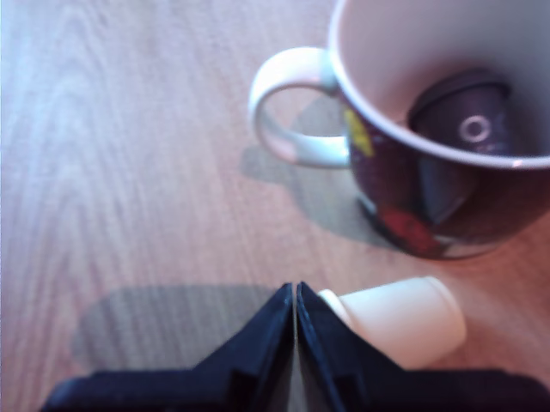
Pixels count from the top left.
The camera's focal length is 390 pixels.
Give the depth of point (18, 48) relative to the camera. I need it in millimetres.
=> ~256 millimetres
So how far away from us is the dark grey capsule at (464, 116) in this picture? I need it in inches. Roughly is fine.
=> ~5 inches
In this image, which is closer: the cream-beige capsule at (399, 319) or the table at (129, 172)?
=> the cream-beige capsule
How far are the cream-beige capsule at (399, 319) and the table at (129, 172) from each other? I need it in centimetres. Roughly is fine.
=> ~14 centimetres
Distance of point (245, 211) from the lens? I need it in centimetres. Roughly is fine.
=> ~17 centimetres
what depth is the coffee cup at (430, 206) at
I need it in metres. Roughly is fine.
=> ~0.11 metres
